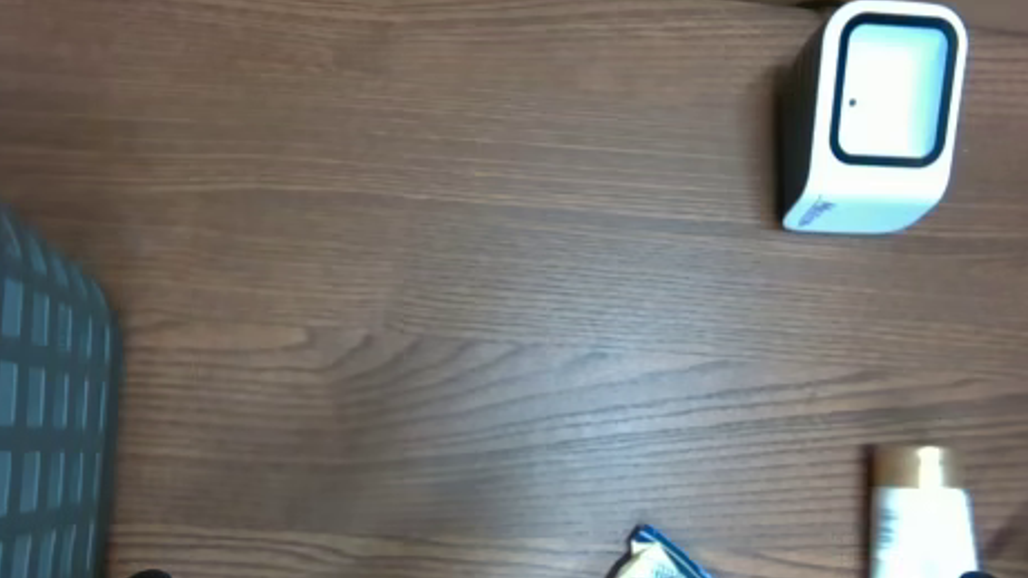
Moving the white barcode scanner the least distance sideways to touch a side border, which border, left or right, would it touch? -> Right.
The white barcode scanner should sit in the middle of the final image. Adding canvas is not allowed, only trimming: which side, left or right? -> Left.
